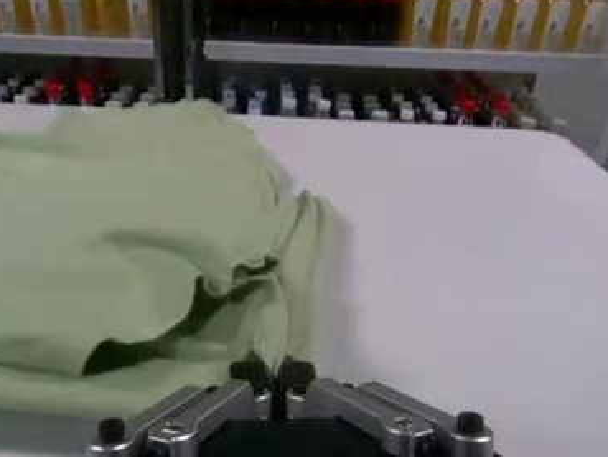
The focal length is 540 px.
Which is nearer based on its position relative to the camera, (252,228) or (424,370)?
(424,370)

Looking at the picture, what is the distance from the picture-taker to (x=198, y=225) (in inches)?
13.09

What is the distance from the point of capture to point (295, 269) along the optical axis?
30.0cm

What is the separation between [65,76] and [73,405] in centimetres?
125.6

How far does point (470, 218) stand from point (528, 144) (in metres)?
0.182

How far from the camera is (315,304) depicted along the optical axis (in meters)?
0.301

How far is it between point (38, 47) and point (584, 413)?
1.260 m

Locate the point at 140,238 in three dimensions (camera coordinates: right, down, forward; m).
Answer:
(-0.095, 0.006, 0.305)

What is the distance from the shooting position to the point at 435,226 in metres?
0.390

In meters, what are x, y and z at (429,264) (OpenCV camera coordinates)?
(0.078, 0.023, 0.347)

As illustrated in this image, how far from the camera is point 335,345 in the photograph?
274mm

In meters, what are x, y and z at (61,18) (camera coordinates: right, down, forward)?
(-0.541, -0.466, 1.173)

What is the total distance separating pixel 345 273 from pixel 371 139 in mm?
226

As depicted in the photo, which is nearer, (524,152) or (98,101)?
(524,152)

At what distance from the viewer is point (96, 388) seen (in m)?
0.238

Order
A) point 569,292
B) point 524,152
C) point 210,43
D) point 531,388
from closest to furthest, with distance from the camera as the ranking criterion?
point 531,388 < point 569,292 < point 524,152 < point 210,43

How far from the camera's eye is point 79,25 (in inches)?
46.33

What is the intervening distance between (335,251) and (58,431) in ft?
0.641

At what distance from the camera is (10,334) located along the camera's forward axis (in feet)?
0.743

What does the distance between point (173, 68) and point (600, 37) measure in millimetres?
929

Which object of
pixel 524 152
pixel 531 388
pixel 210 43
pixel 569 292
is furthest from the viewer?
pixel 210 43

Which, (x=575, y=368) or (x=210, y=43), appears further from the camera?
(x=210, y=43)

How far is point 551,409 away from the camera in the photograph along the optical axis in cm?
25.1
